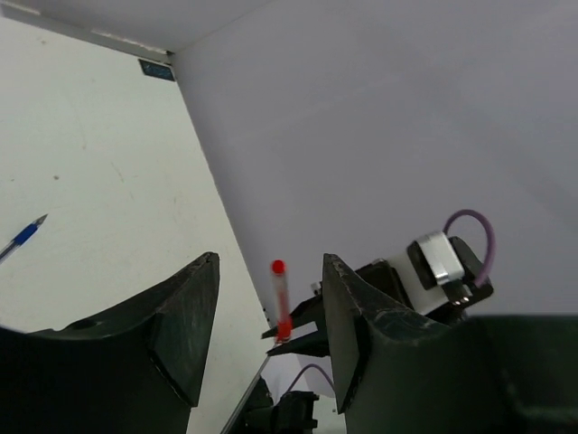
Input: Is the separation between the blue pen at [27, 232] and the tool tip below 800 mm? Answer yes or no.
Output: Yes
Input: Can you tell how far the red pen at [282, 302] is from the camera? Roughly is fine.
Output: Roughly 236 mm from the viewpoint.
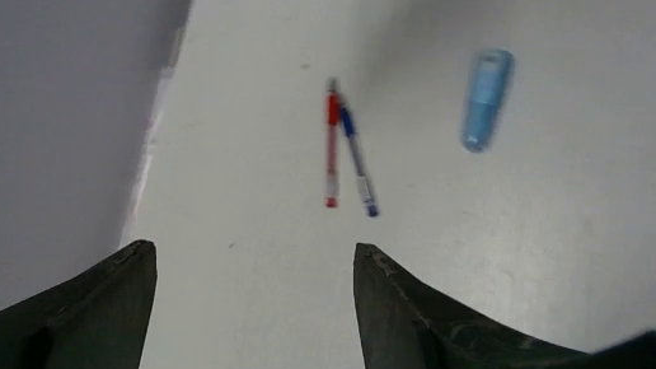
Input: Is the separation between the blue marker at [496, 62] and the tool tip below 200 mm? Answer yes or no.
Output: No
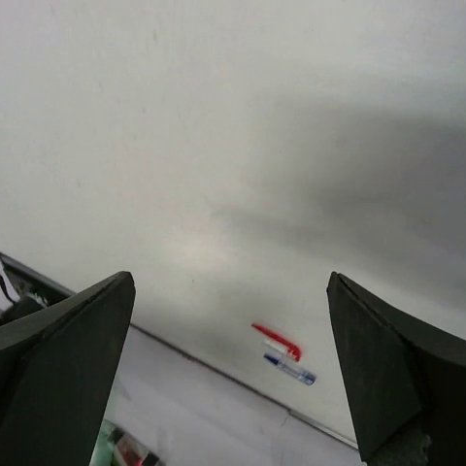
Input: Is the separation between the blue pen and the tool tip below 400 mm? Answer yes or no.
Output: Yes
